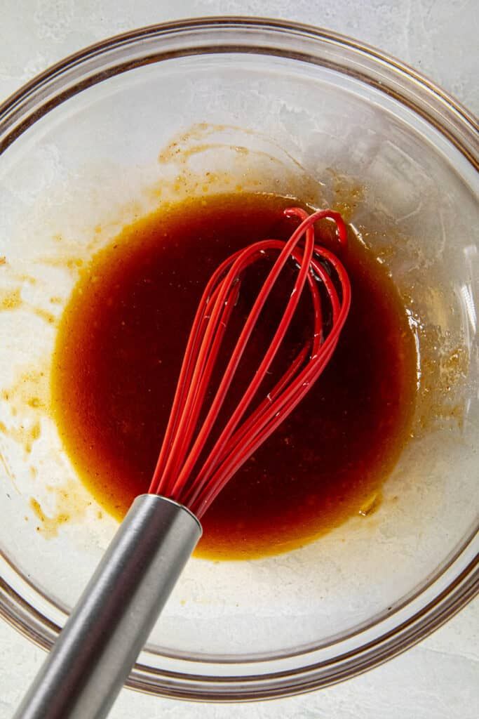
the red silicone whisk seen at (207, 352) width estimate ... 0.049 m
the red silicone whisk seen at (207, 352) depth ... 0.388 m
